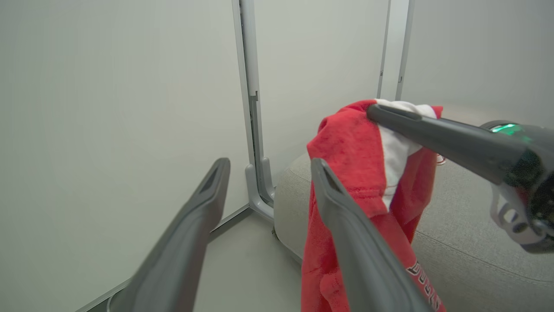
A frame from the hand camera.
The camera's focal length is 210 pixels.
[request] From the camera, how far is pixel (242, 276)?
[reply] Around 0.639m.
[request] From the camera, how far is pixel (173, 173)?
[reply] Around 0.591m.
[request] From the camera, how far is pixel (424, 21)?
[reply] Around 1.017m.
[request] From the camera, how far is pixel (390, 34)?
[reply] Around 1.204m.
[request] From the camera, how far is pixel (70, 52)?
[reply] Around 0.384m.
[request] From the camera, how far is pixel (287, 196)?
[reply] Around 0.549m.
